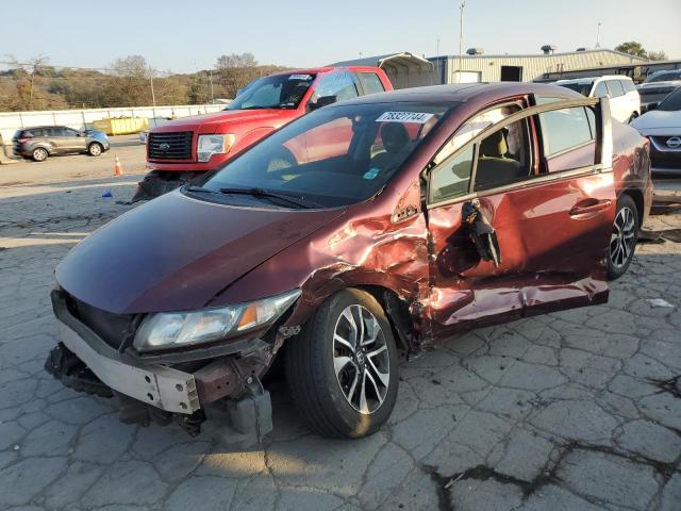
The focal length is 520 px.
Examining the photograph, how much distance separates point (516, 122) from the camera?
3.28m

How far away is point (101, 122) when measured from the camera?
41.1 metres

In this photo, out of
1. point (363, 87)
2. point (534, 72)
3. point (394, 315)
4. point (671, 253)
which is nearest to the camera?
point (394, 315)

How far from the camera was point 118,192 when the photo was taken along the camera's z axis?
11008 mm

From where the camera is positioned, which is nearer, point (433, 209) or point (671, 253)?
point (433, 209)

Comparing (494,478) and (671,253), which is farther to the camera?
(671,253)

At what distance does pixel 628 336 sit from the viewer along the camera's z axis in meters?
3.54

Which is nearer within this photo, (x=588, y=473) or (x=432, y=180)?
(x=588, y=473)

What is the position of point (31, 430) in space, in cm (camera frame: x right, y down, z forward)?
(-165, 93, 279)

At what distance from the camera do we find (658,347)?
11.1 ft

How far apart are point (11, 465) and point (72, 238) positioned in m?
4.94

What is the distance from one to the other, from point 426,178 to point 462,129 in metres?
0.44

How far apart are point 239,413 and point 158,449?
773 millimetres

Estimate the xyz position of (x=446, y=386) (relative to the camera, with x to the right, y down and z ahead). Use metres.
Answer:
(0.61, 0.76, 3.03)

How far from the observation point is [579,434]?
2.54m

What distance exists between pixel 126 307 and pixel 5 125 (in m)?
43.5

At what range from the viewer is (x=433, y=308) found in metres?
2.74

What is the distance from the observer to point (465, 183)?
115 inches

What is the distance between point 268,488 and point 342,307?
2.80 ft

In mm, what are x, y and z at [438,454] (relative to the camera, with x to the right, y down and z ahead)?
(463, 933, 2459)

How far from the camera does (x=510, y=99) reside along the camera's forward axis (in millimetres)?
3293

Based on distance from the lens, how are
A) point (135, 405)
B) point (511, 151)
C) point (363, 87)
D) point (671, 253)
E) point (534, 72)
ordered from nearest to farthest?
1. point (135, 405)
2. point (511, 151)
3. point (671, 253)
4. point (363, 87)
5. point (534, 72)

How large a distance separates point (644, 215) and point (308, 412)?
3.95 meters
